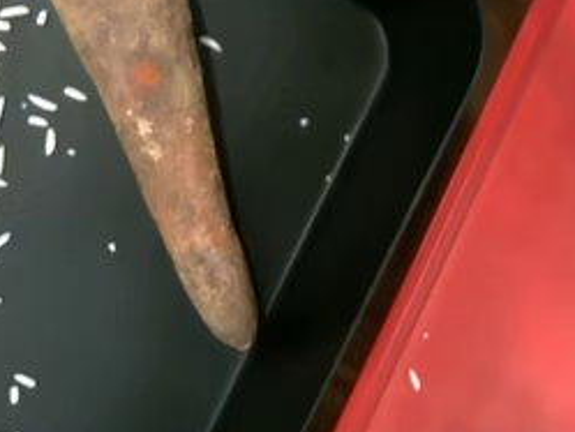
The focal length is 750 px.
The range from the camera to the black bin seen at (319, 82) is 21.0 centimeters.
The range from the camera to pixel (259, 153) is 20.9 centimeters.
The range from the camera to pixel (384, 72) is 21.3 centimeters.
